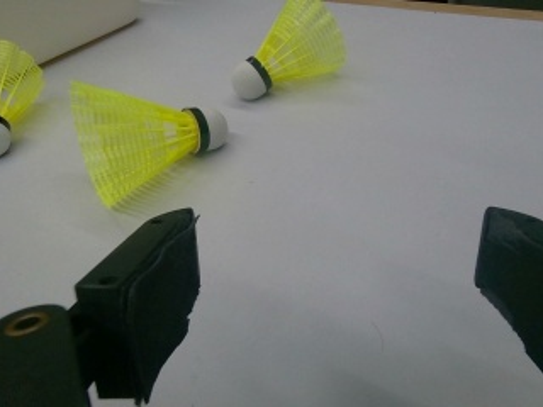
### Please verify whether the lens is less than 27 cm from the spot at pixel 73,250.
yes

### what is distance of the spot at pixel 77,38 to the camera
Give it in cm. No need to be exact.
38 cm

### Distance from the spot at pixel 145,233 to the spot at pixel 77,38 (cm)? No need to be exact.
38 cm

